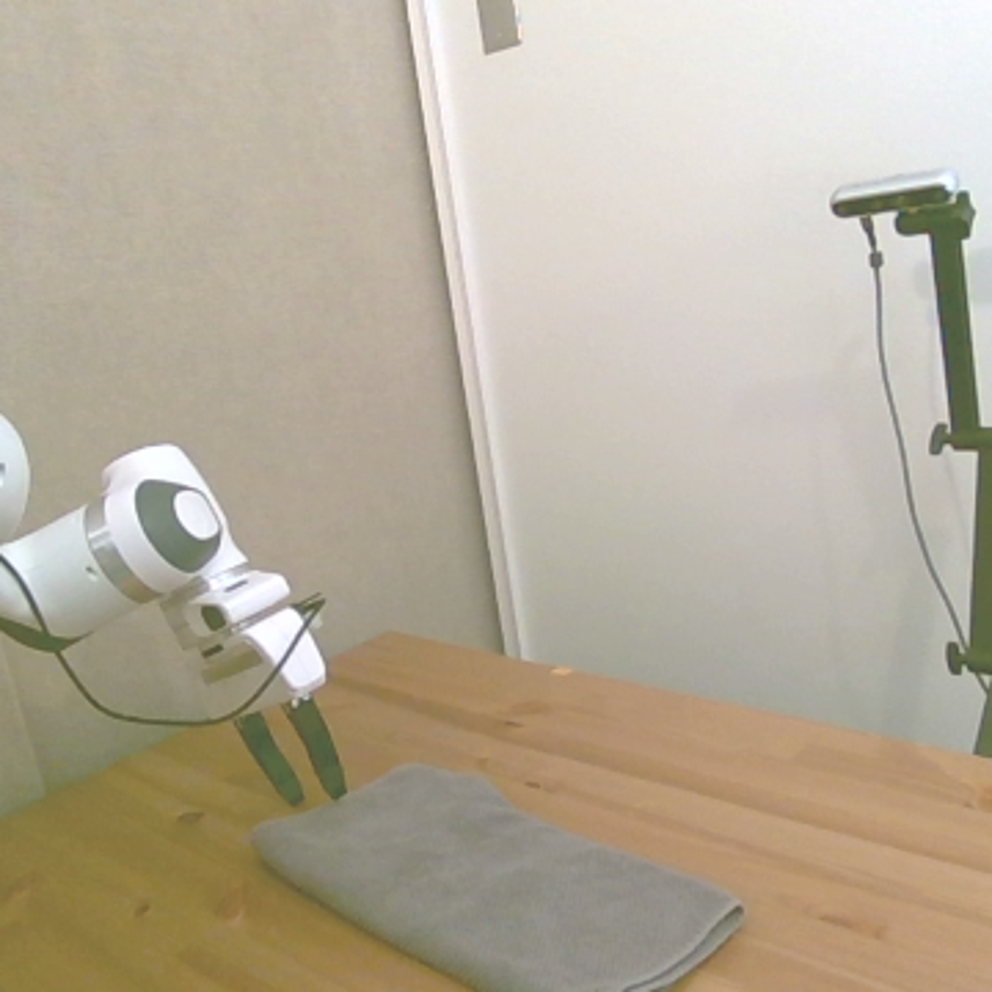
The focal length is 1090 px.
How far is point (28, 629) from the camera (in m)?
0.868
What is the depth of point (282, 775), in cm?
103.1
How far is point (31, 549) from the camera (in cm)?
87.1
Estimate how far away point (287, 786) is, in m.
1.031
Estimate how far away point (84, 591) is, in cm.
86.3
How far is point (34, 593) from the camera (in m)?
0.859
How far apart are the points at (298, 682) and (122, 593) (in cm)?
15.8
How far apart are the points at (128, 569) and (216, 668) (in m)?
0.183
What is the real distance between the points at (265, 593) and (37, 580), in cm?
17.7
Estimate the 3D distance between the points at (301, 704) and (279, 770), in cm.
11.9
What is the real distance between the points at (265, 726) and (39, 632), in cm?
23.7
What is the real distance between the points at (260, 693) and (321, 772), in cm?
8.8
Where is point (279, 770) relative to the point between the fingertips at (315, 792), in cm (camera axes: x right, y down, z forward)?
-3.9, -1.4, 2.6
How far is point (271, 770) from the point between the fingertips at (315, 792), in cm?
5.3
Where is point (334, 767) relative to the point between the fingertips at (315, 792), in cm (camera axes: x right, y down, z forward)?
2.5, -3.1, -3.7
